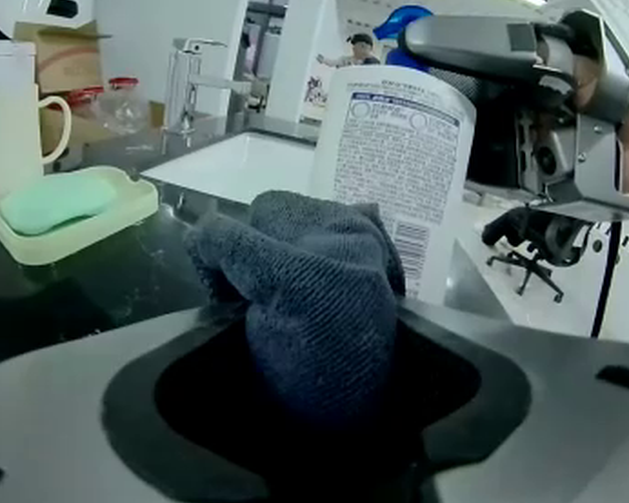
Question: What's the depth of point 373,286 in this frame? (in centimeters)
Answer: 8.8 cm

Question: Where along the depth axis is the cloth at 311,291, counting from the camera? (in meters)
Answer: 0.085 m

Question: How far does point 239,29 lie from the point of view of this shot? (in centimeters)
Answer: 90.4 cm

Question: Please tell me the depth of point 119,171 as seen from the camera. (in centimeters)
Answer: 22.5 cm

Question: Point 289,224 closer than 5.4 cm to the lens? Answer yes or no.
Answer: no

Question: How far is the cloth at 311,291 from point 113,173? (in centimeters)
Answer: 24.7 cm

